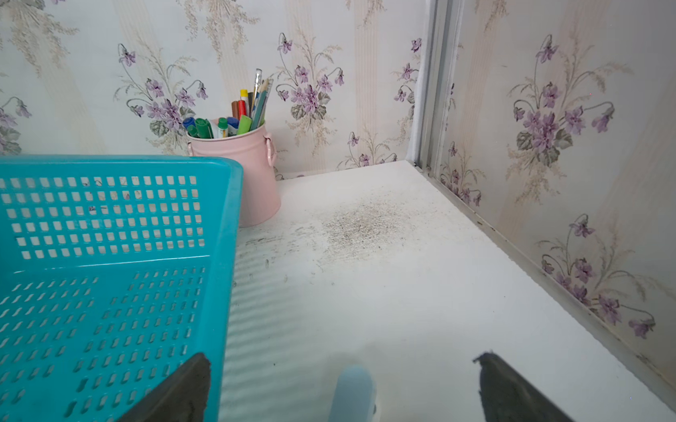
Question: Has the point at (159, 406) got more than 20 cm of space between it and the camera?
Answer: No

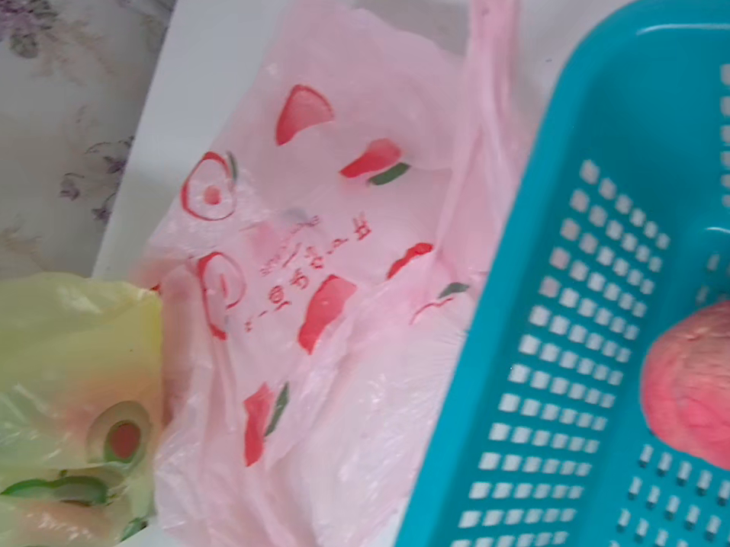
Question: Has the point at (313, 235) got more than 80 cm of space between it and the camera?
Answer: No

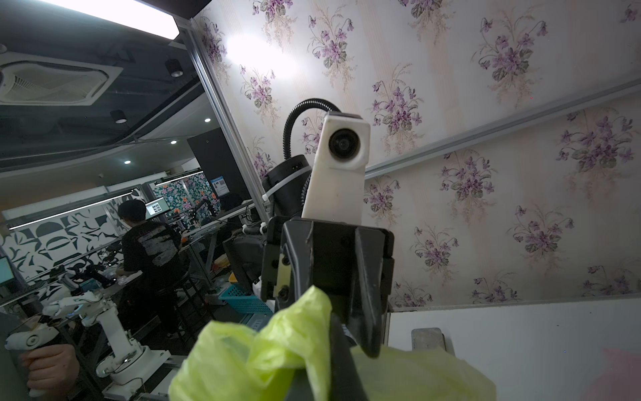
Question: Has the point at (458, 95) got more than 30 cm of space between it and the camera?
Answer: Yes

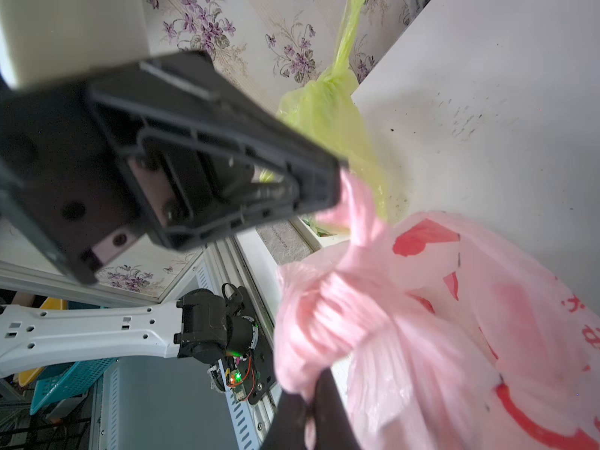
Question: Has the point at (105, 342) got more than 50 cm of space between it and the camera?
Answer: No

